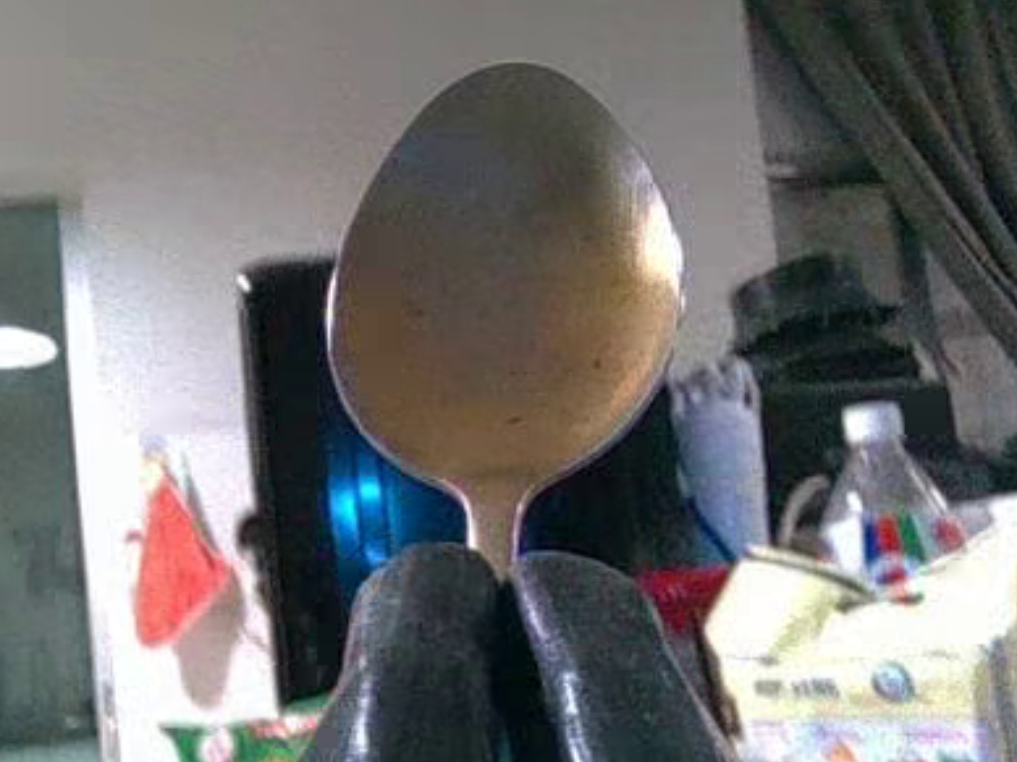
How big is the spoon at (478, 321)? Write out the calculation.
Actual size ≈ 5.0 cm
Opposite edges: (372, 442), (632, 148)
Size in pixels = √((632 − 372)² + (442 − 148)²) = 392 px
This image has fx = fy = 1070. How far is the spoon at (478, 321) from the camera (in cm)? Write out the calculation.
Distance from the camera = focal length × actual size / size in pixels = 1070 × 5.0 / 392 = 13.6 cm
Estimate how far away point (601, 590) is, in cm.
8.8
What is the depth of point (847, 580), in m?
0.535
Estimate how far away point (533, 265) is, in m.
0.134
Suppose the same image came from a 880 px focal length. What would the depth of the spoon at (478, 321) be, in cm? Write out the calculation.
Distance from the camera = focal length × actual size / size in pixels = 880 × 5.0 / 392 = 11.2 cm
